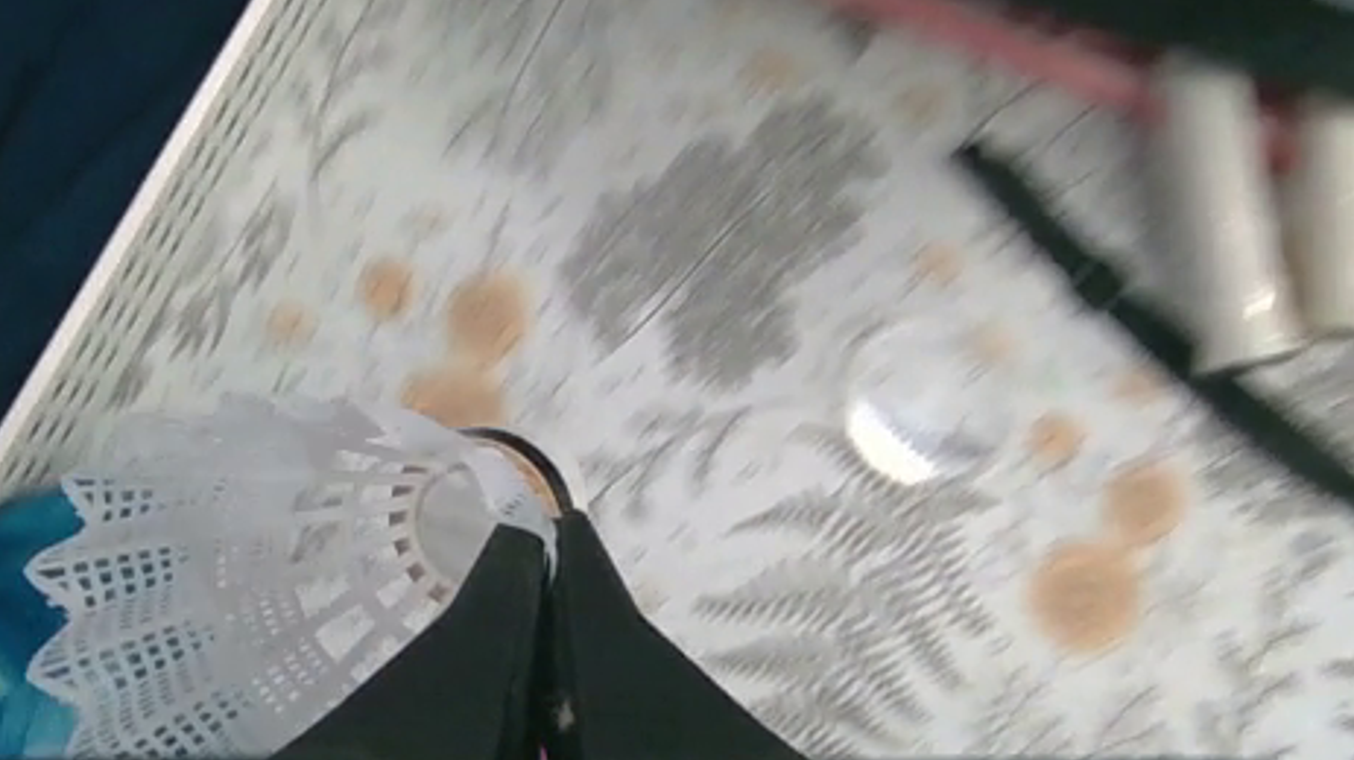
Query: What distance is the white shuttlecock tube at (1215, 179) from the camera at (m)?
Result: 0.441
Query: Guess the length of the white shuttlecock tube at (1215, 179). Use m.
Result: 0.110
